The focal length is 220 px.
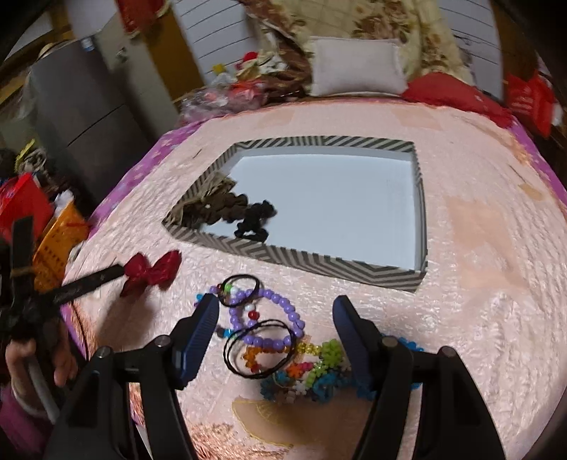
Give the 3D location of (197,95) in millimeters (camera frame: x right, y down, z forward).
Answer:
(-366, -708, 826)

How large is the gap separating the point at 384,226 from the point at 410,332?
0.390 ft

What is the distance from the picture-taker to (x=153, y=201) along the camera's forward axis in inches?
17.10

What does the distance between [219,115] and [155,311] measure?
0.871 m

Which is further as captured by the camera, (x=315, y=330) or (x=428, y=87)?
(x=428, y=87)

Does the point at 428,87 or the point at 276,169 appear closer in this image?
the point at 276,169

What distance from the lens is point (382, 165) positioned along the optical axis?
28.2 cm

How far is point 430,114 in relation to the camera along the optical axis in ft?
1.179

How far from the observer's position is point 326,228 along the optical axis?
0.790ft

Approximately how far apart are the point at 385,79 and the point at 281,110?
1.539 ft

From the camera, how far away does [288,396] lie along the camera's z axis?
13.6 centimetres

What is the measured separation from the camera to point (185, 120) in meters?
0.867

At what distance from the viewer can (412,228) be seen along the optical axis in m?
0.204

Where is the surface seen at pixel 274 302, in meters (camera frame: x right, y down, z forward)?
(0.000, 0.057, 0.201)

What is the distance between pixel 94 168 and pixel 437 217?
5.078ft

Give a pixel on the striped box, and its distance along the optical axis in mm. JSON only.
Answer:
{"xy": [304, 262], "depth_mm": 196}

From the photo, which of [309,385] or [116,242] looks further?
[116,242]

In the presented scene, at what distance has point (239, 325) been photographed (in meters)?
0.188

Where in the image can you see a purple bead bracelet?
[266, 318]

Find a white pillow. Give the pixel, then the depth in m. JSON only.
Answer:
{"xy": [358, 67], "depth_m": 0.616}
